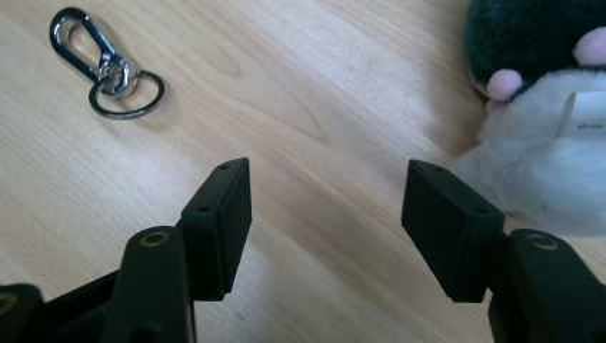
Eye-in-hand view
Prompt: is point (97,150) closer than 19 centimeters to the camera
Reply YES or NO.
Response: YES

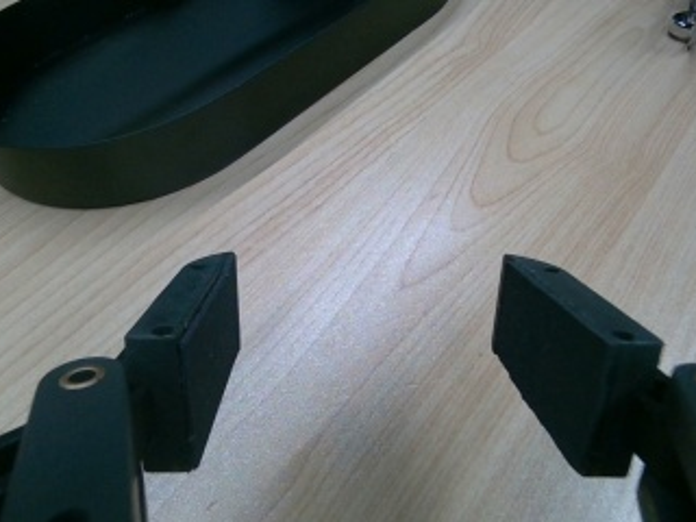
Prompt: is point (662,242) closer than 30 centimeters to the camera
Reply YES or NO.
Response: YES

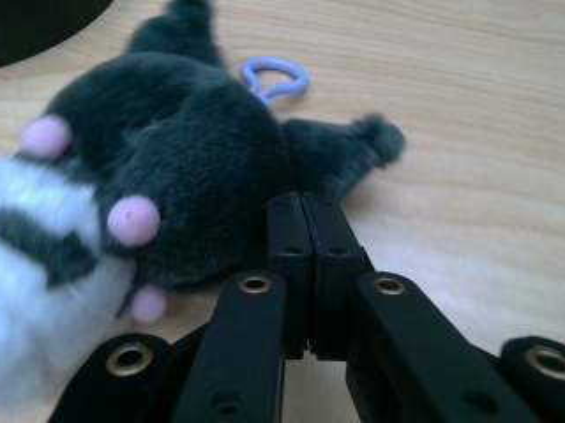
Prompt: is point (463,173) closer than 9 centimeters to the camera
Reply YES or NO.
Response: NO

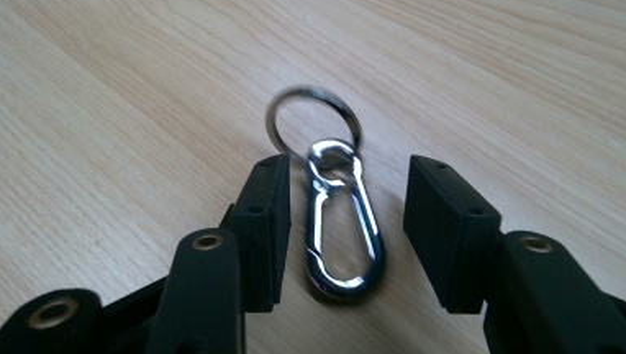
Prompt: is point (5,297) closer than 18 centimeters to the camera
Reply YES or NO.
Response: YES

